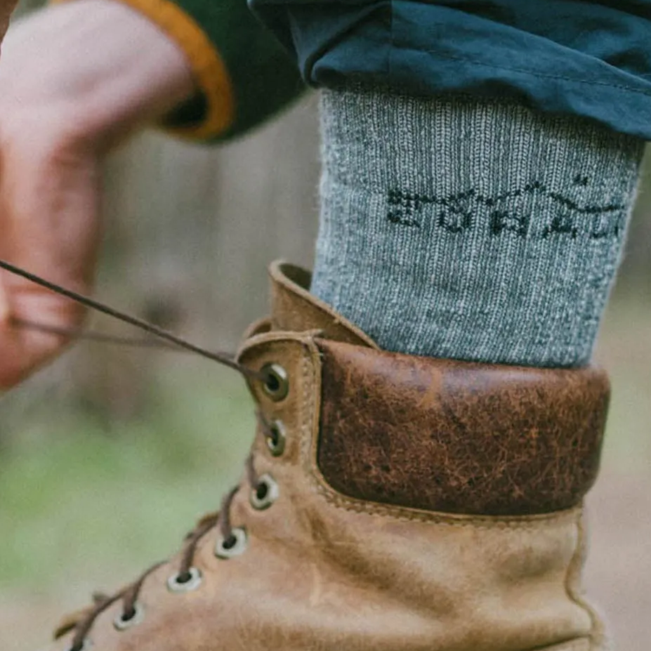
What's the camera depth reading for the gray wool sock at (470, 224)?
0.615m
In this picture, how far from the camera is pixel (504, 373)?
0.634m
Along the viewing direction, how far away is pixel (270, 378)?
0.667m
